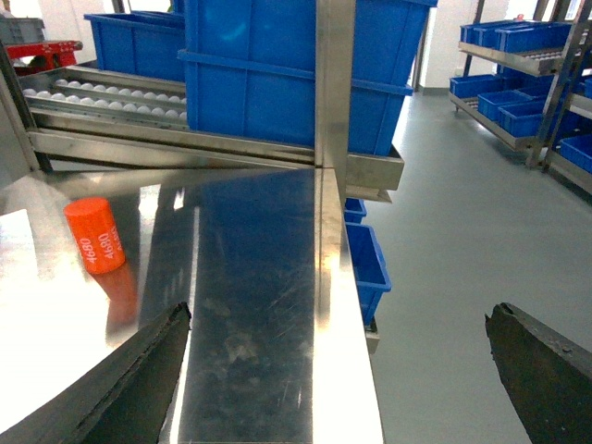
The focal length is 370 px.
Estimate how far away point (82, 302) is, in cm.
40.9
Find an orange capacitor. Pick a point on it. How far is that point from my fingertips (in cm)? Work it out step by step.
Where the fingertips would meet: pixel (336, 315), depth ≈ 10.1 cm
Orange capacitor: pixel (89, 216), depth ≈ 41.1 cm
Forward = object depth - fingertip depth = 41.1 - 10.1 = 31.0 cm
Right of the fingertips ≈ -24.8 cm
Down from the fingertips ≈ -3.9 cm
Distance = sqrt(forward^2 + right^2 + down^2) = sqrt(31.0^2 + (-24.8)^2 + (-3.9)^2) = 39.9 cm
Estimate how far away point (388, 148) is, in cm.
81.7
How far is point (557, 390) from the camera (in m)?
0.075
